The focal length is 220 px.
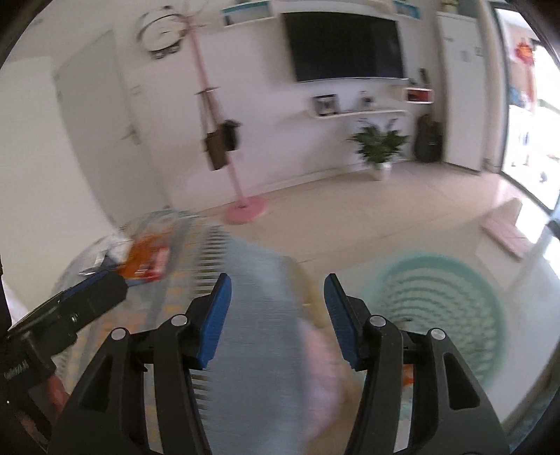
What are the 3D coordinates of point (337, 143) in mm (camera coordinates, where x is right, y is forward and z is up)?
(506, 1740, 734)

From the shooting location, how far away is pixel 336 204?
62.03 inches

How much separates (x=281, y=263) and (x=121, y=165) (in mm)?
1948

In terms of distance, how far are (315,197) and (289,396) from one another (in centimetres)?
162.3

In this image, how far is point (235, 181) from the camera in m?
1.578

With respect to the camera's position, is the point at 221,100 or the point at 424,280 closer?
the point at 424,280

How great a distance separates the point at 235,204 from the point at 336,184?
89.9cm

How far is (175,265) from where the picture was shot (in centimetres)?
29.0

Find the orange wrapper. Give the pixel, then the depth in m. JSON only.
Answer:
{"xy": [147, 261], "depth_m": 0.277}

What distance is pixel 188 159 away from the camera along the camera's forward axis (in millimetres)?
1614

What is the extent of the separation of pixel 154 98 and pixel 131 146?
460mm

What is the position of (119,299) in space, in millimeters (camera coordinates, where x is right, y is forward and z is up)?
(-115, 117, -52)

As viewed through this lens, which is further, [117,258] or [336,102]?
[336,102]

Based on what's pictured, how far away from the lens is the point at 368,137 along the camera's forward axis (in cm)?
151.7

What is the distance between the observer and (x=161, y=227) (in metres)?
0.391

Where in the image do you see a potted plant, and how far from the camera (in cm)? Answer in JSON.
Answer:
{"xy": [378, 147], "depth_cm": 148.5}

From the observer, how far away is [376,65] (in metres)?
1.283

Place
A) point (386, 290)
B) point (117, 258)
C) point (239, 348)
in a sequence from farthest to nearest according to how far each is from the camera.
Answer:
point (386, 290) > point (117, 258) > point (239, 348)

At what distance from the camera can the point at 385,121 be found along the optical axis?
1644 millimetres

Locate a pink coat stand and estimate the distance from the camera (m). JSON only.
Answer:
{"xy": [242, 207], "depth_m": 1.770}

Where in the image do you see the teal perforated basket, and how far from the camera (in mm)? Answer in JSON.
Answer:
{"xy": [441, 308], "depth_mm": 302}
